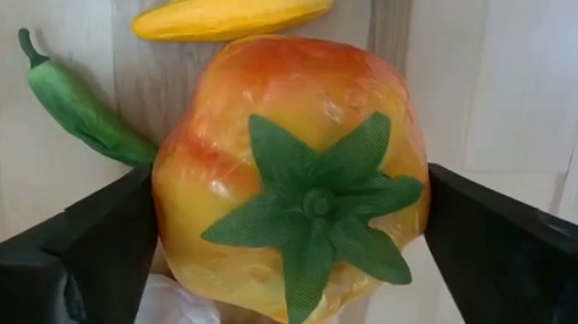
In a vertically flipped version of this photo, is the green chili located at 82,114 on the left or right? left
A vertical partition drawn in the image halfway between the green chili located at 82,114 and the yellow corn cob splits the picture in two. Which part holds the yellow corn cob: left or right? right
